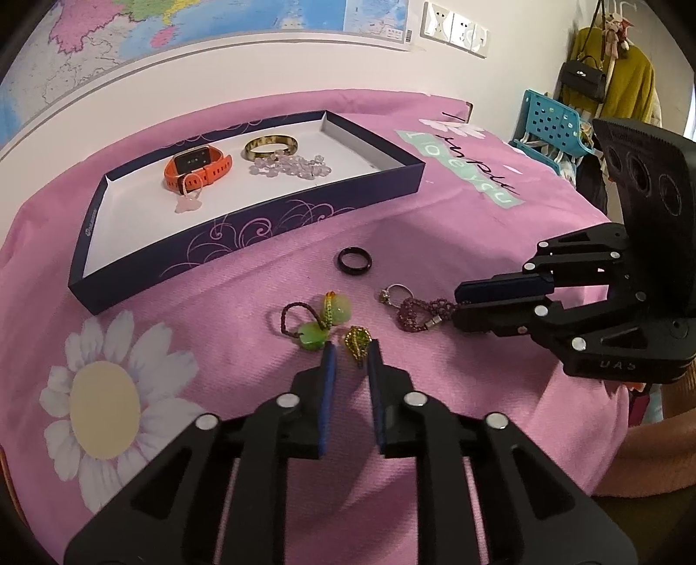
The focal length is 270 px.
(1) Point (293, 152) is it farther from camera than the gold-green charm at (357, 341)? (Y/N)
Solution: Y
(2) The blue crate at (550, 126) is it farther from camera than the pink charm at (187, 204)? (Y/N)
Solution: Y
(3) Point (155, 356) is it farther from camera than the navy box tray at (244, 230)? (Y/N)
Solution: N
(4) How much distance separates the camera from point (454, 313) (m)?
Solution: 0.138m
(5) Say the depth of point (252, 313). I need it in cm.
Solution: 14.2cm
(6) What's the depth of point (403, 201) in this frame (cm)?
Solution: 22.8cm
